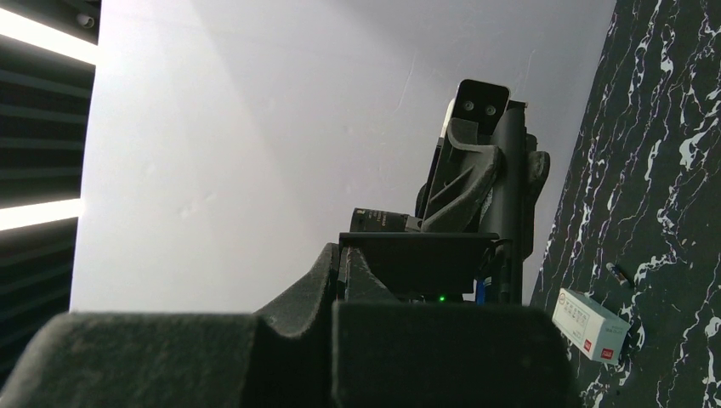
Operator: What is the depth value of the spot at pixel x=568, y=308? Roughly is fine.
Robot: The spot at pixel x=568, y=308 sits 52 cm from the camera.
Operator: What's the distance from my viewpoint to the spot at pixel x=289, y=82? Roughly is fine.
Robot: The spot at pixel x=289, y=82 has a depth from the camera of 71 cm.
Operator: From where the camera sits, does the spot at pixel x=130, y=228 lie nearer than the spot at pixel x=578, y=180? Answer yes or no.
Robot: no
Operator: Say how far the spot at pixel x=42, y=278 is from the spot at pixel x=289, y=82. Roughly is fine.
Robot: The vector from the spot at pixel x=42, y=278 to the spot at pixel x=289, y=82 has a length of 244 cm.
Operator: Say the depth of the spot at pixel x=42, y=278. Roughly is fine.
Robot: From the viewpoint of this photo, the spot at pixel x=42, y=278 is 221 cm away.
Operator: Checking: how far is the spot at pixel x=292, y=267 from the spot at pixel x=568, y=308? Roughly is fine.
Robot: The segment joining the spot at pixel x=292, y=267 and the spot at pixel x=568, y=308 has a length of 50 cm.
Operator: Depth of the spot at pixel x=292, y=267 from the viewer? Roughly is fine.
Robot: The range from the camera to the spot at pixel x=292, y=267 is 76 cm.
